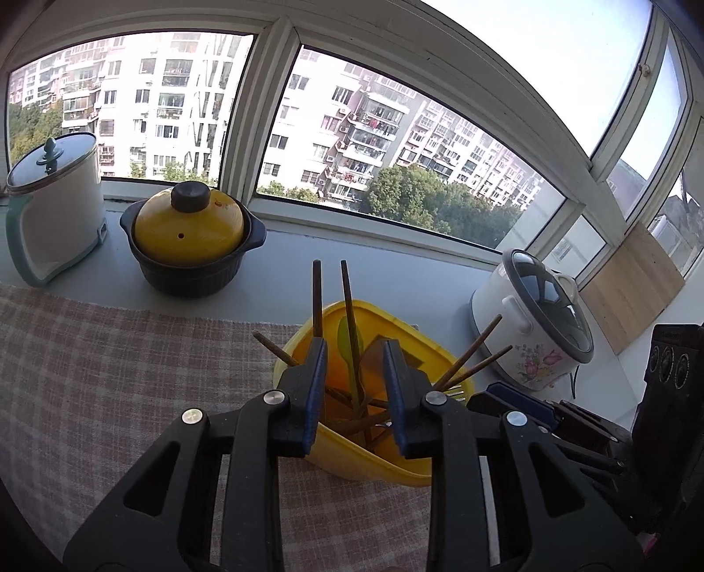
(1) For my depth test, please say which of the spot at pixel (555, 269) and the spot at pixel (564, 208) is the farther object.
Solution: The spot at pixel (555, 269)
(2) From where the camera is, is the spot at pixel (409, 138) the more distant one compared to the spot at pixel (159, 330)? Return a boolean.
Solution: True
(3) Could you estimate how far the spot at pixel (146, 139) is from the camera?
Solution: ~32.0cm
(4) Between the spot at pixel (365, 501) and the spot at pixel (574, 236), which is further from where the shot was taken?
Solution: The spot at pixel (574, 236)
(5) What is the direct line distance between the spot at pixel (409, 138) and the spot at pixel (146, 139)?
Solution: ~47.8cm
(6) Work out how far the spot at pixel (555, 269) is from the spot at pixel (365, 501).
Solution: ~123.6cm
